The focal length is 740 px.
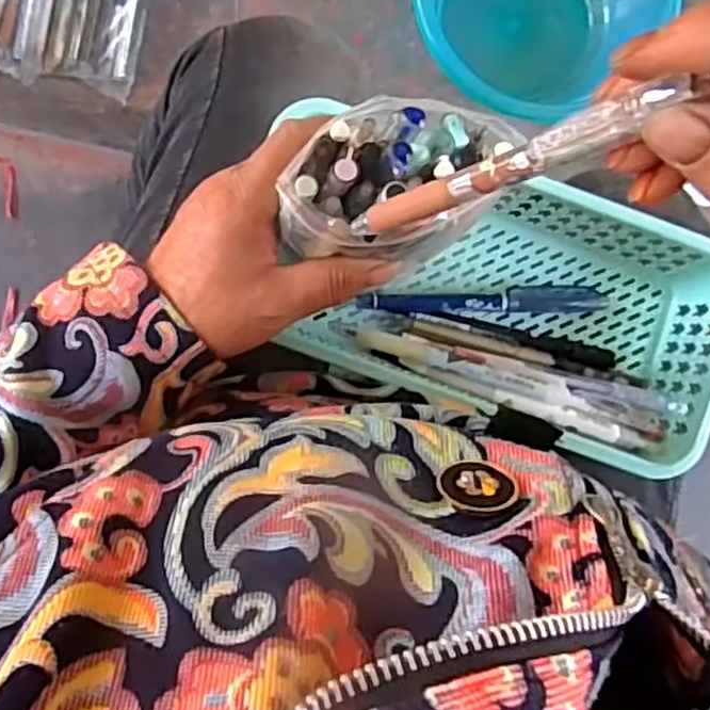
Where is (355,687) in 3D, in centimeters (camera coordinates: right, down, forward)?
(-0.1, 6.2, 14.2)

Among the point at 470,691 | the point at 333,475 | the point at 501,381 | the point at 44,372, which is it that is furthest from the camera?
the point at 501,381

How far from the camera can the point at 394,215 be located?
261mm

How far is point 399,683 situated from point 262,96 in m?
0.349

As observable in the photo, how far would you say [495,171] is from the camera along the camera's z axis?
0.227 metres

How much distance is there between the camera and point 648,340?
0.460 m

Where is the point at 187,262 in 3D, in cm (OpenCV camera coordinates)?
(-7.1, -3.8, 29.5)

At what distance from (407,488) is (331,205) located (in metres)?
0.115

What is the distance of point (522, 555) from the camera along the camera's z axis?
21.0 cm

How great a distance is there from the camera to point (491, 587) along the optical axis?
20.1cm

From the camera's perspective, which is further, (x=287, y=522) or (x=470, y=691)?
(x=287, y=522)

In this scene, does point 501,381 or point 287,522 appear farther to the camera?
point 501,381

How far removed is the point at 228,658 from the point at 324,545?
0.142ft

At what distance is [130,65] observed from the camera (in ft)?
2.062

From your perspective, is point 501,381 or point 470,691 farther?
point 501,381

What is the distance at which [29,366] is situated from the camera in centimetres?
28.7

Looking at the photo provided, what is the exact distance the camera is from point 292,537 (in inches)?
8.19

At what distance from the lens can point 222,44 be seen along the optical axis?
436mm

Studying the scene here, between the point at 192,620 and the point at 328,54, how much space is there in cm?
35.0

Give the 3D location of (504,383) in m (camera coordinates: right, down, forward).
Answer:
(0.074, 0.014, 0.401)

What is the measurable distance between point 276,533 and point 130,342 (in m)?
0.120

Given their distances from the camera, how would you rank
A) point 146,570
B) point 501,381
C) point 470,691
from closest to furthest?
1. point 470,691
2. point 146,570
3. point 501,381

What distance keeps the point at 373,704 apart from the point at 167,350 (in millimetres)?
186
